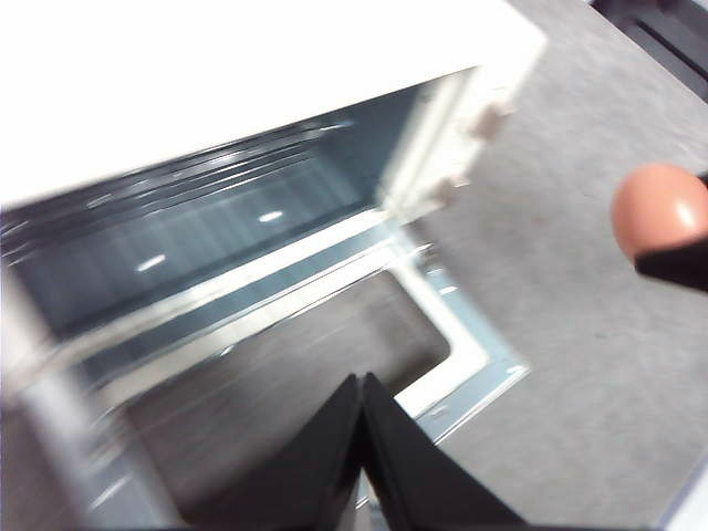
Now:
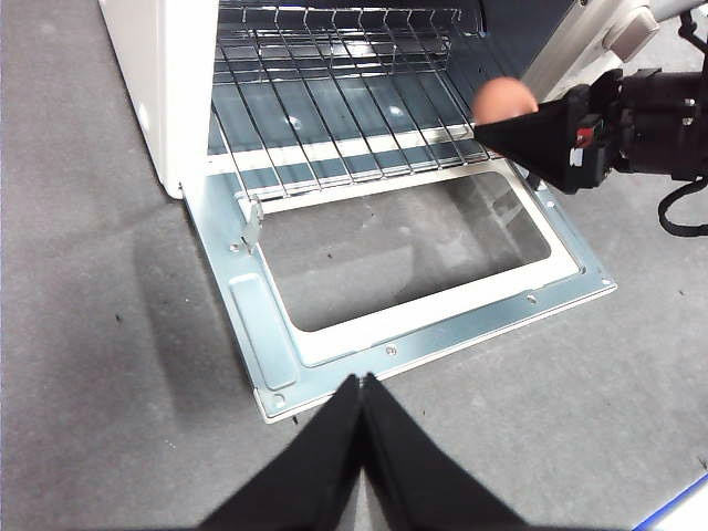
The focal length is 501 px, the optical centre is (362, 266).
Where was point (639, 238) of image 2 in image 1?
[550, 285]
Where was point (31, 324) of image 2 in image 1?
out of view
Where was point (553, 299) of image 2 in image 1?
[466, 403]
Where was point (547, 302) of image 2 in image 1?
[459, 409]
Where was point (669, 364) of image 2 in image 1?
[597, 424]
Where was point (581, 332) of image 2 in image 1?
[503, 415]
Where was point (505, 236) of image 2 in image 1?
[410, 325]
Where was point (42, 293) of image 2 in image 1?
out of view
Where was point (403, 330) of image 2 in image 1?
hidden
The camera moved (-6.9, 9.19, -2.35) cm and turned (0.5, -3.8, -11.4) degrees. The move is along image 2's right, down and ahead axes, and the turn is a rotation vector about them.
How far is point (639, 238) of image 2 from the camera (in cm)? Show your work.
In image 1: (550, 285)
Lens distortion: small
With the camera's turn undone = (550, 285) rotated by (-0.5, 3.8, 11.4) degrees = (581, 331)
Parallax in y = 331 - 238 = 93 px
Pixels from centre = 331 - 266 = 65 px
Depth = (focal length * move down - pixels from centre * move ahead) / parallax = (501 * 9.19 - 65 * (-2.35)) / 93 = (4604.19 - (-152.75)) / 93 = 4756.94 / 93 = 51.1 cm
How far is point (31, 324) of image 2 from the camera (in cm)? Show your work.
In image 1: out of view, so can't triangulate
Depth: about 29.1 cm
